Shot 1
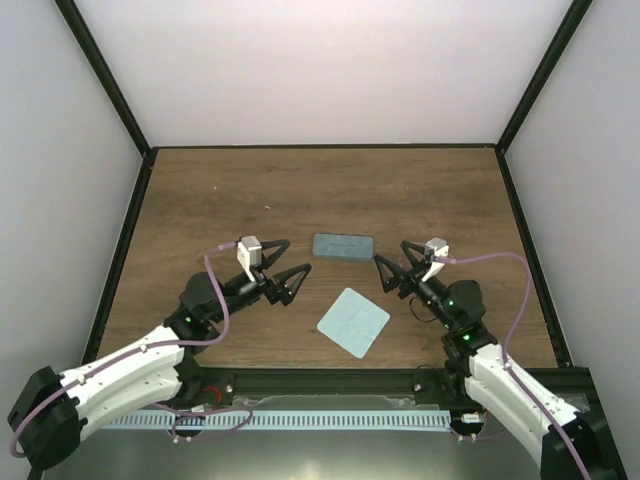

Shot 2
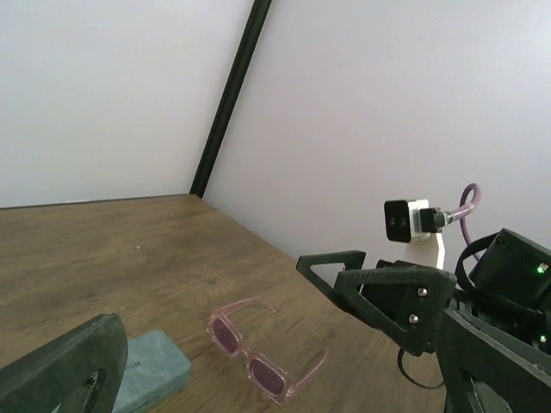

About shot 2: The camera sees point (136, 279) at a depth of 51.0 centimeters.
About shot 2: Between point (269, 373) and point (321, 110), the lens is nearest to point (269, 373).
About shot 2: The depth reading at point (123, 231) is 61.8 centimeters.
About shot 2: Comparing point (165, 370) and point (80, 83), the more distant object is point (80, 83).
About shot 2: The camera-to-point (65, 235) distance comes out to 54.1 centimeters.
